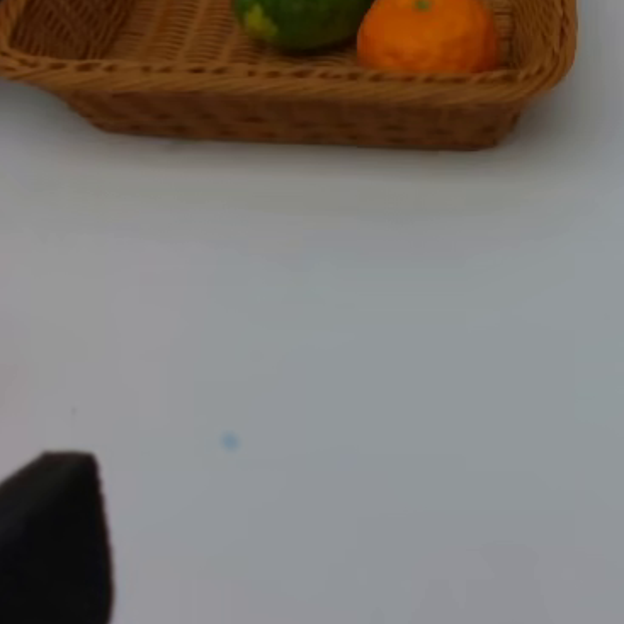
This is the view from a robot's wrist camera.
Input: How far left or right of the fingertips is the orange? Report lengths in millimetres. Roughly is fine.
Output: left: 21 millimeters
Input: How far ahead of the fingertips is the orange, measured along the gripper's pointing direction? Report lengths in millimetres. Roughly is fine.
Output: 425 millimeters
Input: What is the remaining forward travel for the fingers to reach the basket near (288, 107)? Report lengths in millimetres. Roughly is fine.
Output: 408 millimeters
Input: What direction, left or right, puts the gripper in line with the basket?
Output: left
